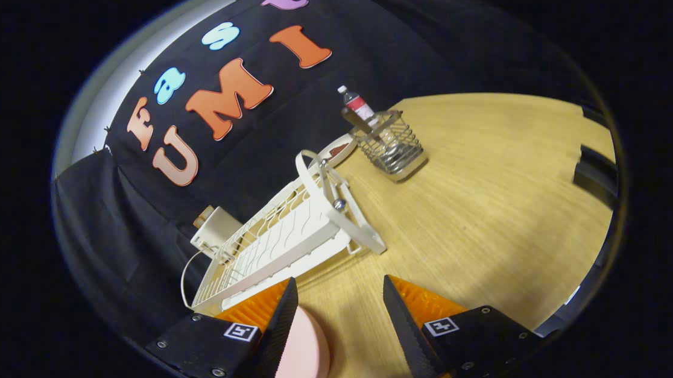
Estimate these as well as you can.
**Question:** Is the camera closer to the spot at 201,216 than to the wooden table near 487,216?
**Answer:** No

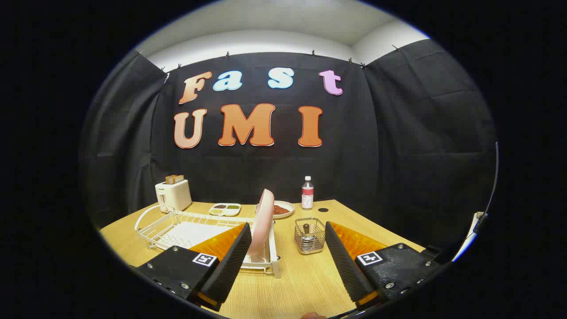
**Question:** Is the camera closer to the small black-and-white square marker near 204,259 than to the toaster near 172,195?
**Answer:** Yes

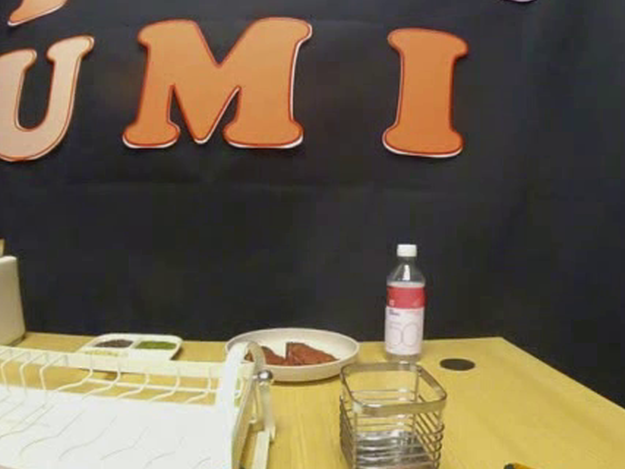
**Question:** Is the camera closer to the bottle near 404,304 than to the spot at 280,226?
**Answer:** Yes

